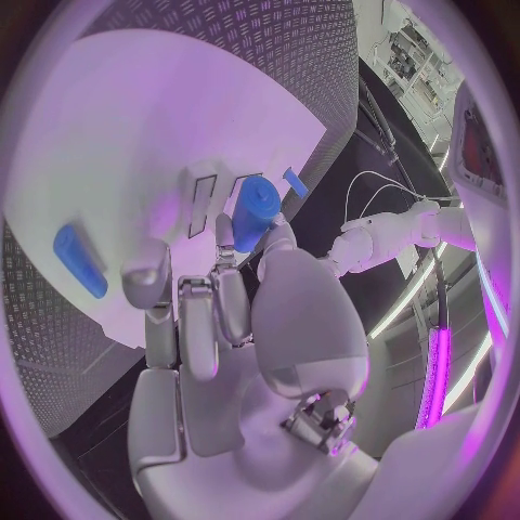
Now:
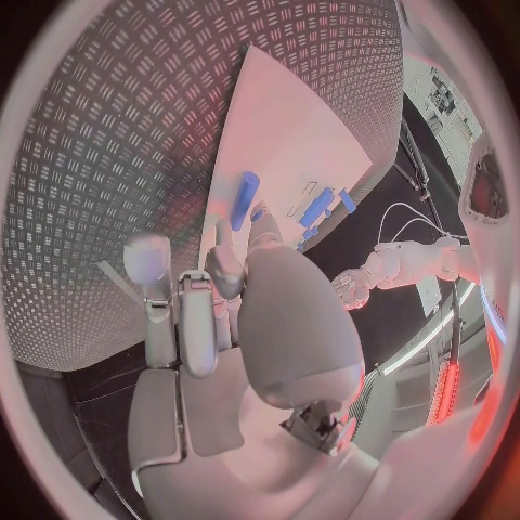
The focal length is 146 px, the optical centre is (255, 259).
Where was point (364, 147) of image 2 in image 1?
[308, 106]
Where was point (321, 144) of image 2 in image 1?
[197, 110]
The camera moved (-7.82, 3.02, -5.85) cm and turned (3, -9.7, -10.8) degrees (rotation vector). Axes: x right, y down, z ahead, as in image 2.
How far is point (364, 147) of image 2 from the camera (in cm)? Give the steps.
Same point in image 1: (308, 106)
Lens distortion: too large to triangulate
Estimated depth ~ 18.4 cm
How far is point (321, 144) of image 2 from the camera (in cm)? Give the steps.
Same point in image 1: (197, 110)
Lens distortion: too large to triangulate
Estimated depth ~ 12.7 cm
